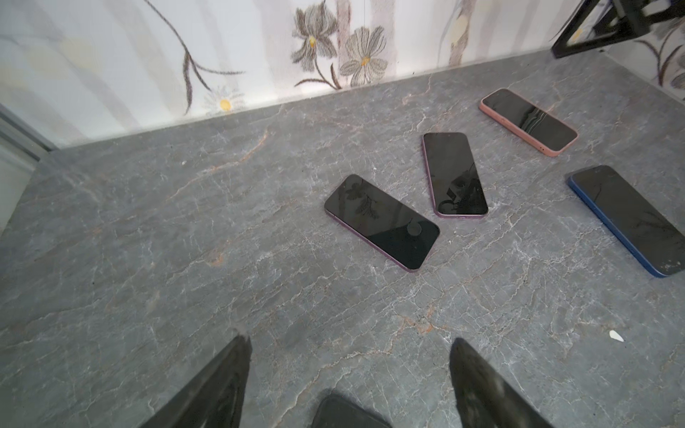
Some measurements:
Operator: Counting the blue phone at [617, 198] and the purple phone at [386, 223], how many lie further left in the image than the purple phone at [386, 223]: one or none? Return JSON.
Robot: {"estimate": "none"}
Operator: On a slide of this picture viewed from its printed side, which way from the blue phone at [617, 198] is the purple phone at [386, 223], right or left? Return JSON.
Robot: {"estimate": "left"}
